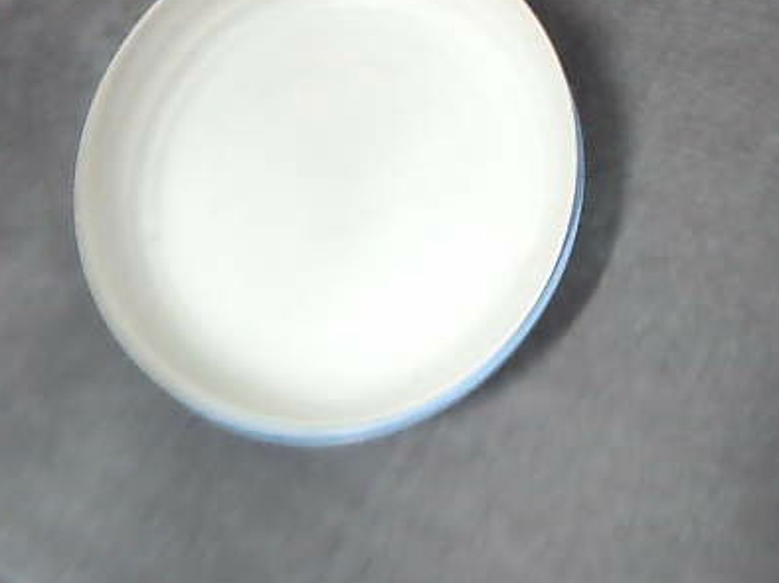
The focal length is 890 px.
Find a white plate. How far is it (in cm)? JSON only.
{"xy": [329, 159], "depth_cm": 37.0}
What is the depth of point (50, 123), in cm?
42.2
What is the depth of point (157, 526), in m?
0.375
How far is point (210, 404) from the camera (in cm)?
34.7
